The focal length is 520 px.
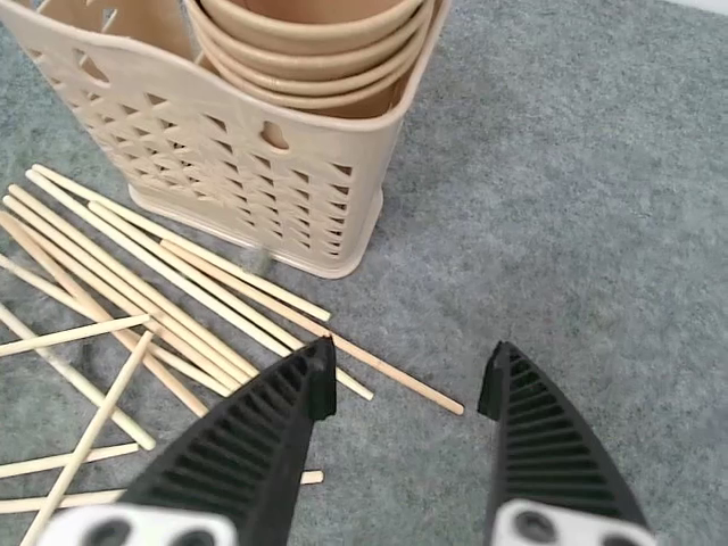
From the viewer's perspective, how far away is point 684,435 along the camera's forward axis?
0.288 m

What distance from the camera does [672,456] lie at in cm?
28.4

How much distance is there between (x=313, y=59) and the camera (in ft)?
0.481

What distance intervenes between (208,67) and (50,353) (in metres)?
0.187

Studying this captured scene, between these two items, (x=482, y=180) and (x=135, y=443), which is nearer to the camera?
(x=135, y=443)

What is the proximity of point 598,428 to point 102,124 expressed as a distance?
29.0cm

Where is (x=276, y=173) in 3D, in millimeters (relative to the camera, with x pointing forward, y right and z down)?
(198, -32, -36)

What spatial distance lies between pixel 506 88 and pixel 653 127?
104 mm

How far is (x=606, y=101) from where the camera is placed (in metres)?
0.357

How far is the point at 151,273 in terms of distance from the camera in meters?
0.291

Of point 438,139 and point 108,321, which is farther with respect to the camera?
point 438,139

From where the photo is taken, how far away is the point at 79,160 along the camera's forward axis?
31.0 cm

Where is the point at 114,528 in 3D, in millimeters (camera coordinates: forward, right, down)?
(72, -34, 36)

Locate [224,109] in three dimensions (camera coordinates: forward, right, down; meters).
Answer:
(0.167, -0.043, -0.051)

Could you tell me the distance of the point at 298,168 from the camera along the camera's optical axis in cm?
18.8

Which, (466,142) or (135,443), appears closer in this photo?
(135,443)

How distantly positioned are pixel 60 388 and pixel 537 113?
0.330 m

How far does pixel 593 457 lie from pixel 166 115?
17.2cm

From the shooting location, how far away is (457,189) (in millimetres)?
323

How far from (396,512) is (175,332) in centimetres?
14.8

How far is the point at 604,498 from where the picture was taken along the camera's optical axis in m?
0.082
